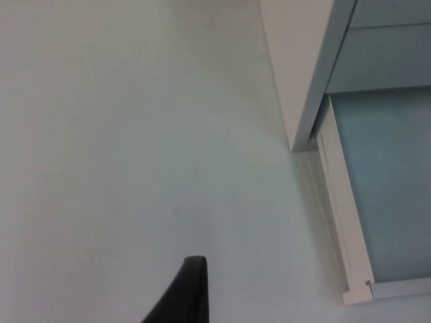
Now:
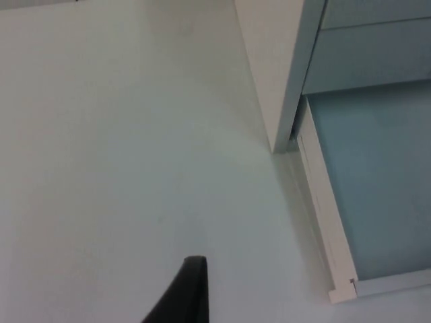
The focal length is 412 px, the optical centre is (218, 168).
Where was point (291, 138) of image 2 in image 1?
[310, 137]
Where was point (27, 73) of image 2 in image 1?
[50, 61]
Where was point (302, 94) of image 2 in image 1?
[325, 93]
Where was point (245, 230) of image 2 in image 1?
[261, 227]
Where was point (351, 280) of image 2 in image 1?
[367, 282]
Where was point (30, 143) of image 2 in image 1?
[52, 131]
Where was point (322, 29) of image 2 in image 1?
[351, 29]
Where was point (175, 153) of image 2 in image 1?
[194, 147]
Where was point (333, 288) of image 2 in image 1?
[347, 289]
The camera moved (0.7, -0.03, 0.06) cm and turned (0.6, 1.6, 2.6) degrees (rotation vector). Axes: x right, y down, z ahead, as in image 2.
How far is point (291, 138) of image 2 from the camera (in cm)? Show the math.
Match in image 1: (310, 137)
Lens distortion: small
Without the rotation = (310, 137) rotated by (-0.6, -1.6, -2.6) degrees = (297, 138)
Parallax in x = 297 - 291 = 6 px, too small to triangulate
Estimated depth ~ 44.0 cm
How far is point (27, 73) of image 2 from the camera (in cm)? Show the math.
Match in image 1: (50, 61)
Lens distortion: small
Without the rotation = (50, 61) rotated by (-0.6, -1.6, -2.6) degrees = (32, 72)
Parallax in x = 32 - 27 = 5 px, too small to triangulate
Estimated depth ~ 52.0 cm
